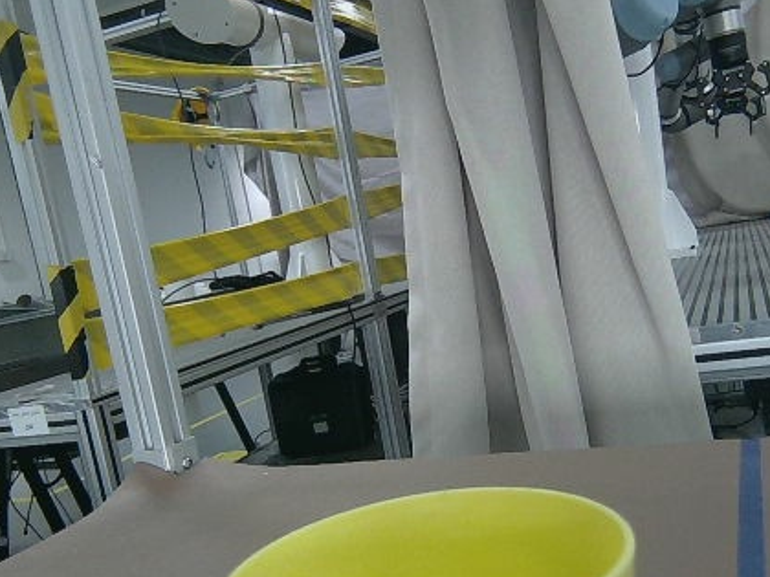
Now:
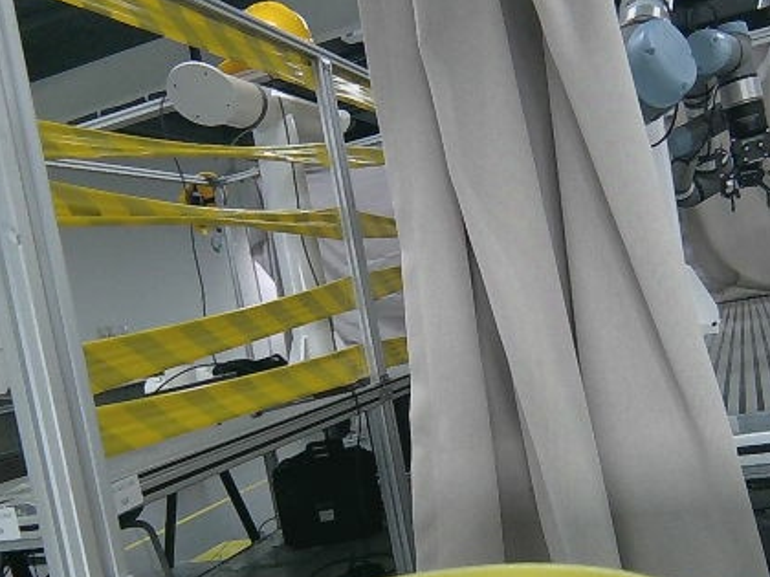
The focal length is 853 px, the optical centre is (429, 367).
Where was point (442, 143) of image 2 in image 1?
[441, 75]
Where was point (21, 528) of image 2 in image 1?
[49, 424]
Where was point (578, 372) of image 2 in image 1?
[558, 286]
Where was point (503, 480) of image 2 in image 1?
[490, 383]
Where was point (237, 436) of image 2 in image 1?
[240, 346]
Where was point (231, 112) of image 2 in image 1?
[230, 31]
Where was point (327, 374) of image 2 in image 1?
[324, 290]
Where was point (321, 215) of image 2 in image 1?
[318, 134]
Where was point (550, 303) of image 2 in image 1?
[535, 223]
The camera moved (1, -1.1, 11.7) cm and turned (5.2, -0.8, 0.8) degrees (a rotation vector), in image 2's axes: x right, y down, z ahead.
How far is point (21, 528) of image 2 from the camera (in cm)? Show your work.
In image 1: (49, 424)
Lens distortion: small
With the camera's turn undone = (49, 424) rotated by (-5.2, 0.8, -0.8) degrees = (61, 507)
Shift in x = 61 - 21 = 40 px
Pixels from centre = 61 - 429 = -368 px
Depth = (focal length * move right - pixels from centre * move ahead) / shift = (853 * 1 - (-368) * 11.7) / 40 = (853 - (-4305.6)) / 40 = 5158.6 / 40 = 129.0 cm
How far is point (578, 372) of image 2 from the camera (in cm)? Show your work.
In image 1: (558, 286)
Lens distortion: small
With the camera's turn undone = (558, 286) rotated by (-5.2, 0.8, -0.8) degrees = (569, 362)
Shift in y = 362 - 372 = -10 px
Pixels from centre = 362 - 367 = -5 px
Depth = (focal length * move down - pixels from centre * move ahead) / shift = (853 * (-1.1) - (-5) * 11.7) / (-10) = (-938.3 - (-58.5)) / (-10) = -879.8 / (-10) = 88.0 cm
